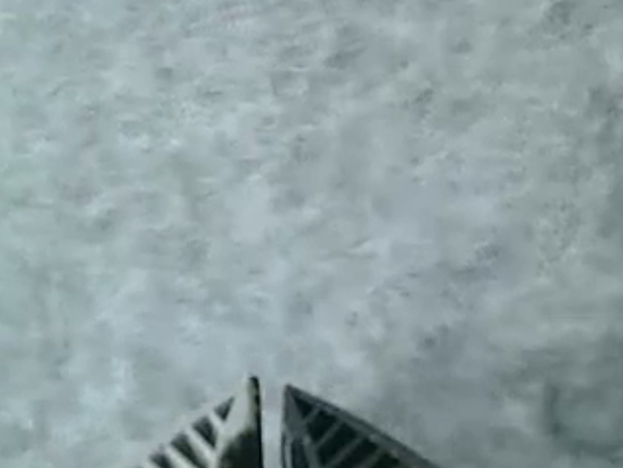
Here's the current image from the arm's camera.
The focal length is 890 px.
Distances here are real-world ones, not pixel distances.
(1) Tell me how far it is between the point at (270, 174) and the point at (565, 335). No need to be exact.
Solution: 76 millimetres
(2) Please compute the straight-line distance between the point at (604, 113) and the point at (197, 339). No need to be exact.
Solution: 99 millimetres
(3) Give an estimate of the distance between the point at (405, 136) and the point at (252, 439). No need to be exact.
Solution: 102 millimetres
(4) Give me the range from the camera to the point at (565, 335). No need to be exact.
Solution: 169 millimetres
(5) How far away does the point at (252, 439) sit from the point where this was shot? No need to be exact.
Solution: 114 millimetres
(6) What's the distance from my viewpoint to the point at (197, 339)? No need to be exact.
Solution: 188 millimetres
